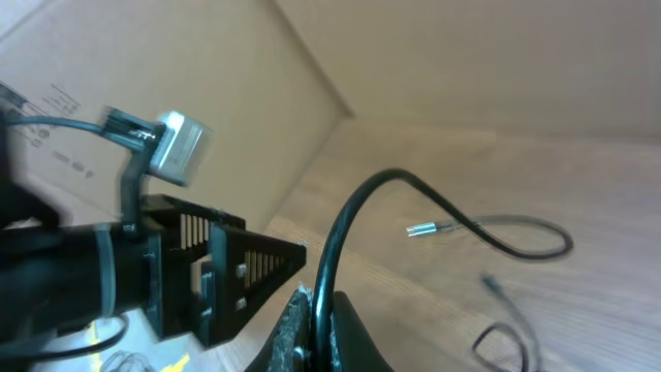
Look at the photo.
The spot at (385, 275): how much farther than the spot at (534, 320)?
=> The spot at (385, 275) is farther by 19 cm.
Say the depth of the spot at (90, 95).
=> It's 67 cm away.
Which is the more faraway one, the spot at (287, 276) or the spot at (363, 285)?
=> That's the spot at (363, 285).
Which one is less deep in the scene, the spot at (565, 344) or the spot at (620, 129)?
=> The closer one is the spot at (565, 344).
